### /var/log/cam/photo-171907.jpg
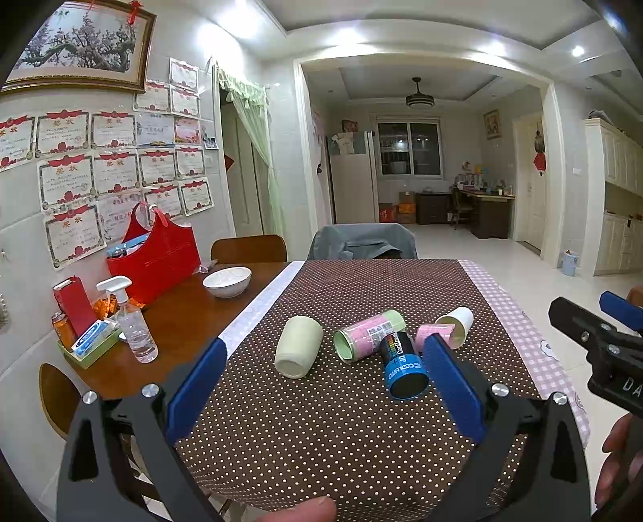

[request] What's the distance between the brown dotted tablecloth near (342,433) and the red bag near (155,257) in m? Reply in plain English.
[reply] That's roughly 0.869 m.
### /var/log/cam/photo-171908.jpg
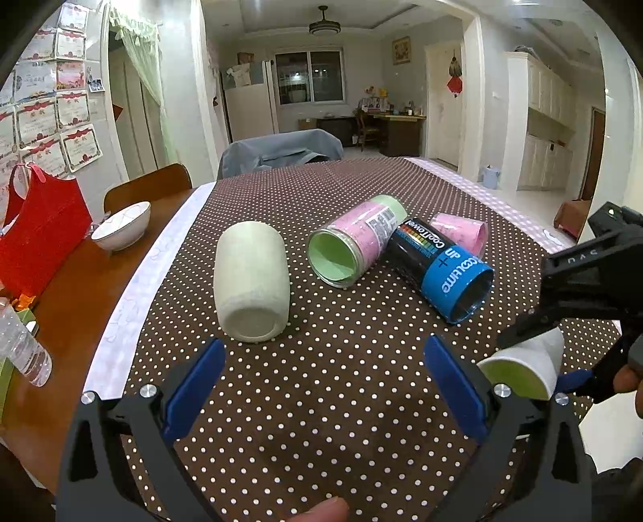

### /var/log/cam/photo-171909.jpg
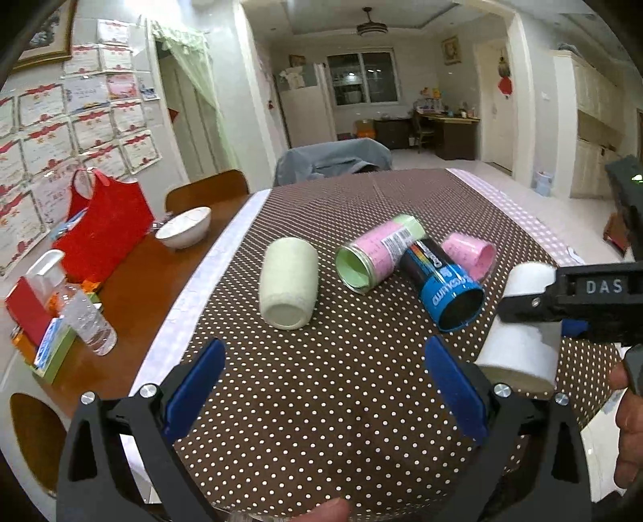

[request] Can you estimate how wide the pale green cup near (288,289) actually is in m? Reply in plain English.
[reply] My estimate is 0.073 m.
